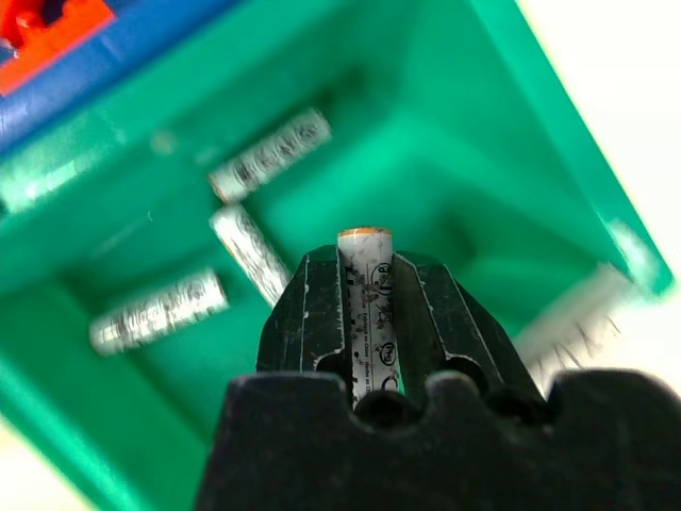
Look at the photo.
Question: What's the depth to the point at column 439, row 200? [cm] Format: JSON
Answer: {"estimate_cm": 15.7}

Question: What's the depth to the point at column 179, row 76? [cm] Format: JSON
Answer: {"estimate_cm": 8.1}

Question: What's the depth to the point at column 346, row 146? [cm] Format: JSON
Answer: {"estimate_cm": 15.6}

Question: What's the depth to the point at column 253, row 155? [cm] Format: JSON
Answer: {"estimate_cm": 14.5}

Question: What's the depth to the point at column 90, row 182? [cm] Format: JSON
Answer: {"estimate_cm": 9.0}

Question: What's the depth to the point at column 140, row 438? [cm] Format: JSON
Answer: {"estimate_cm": 12.5}

